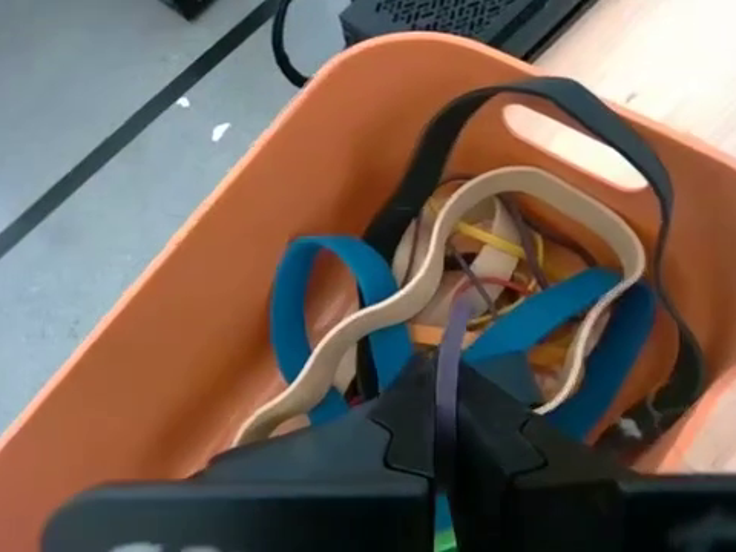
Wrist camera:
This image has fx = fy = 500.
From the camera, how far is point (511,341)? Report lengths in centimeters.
16.0 cm
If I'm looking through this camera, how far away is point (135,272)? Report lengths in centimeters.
123.6 cm
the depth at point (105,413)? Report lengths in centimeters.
15.4 cm
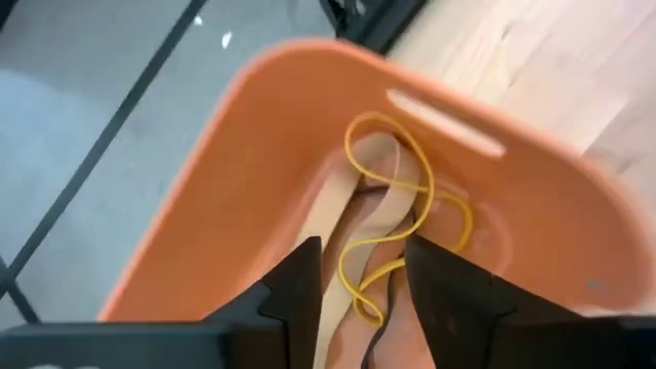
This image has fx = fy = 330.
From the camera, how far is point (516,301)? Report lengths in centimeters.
6.2 cm
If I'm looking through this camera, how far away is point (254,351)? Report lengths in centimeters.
4.2 cm
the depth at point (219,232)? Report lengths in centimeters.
16.1 cm
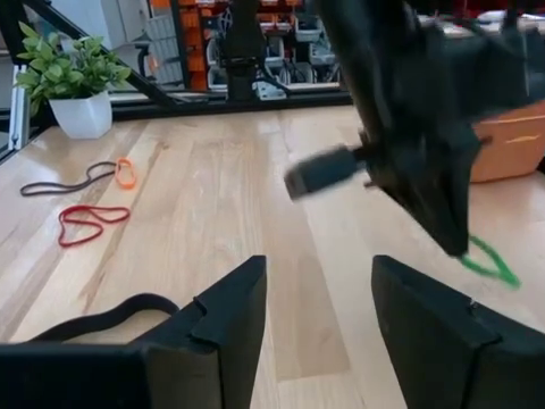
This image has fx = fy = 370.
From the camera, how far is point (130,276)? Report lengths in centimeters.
31.3 cm
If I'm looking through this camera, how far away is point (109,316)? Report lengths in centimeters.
26.7 cm
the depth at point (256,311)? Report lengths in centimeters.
8.7 cm
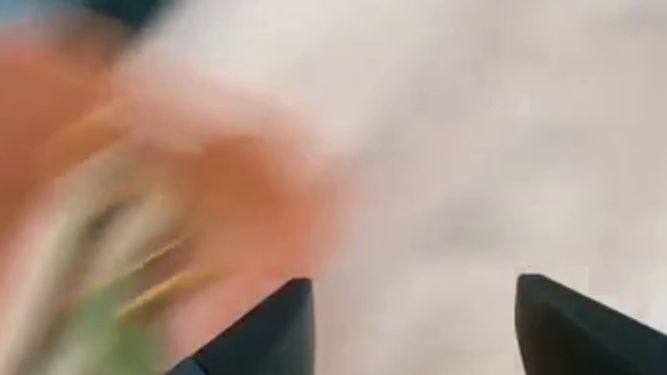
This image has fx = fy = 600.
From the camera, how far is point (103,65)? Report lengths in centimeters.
21.2 cm
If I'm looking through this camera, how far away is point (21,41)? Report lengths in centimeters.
20.4 cm
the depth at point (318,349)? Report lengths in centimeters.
25.0 cm
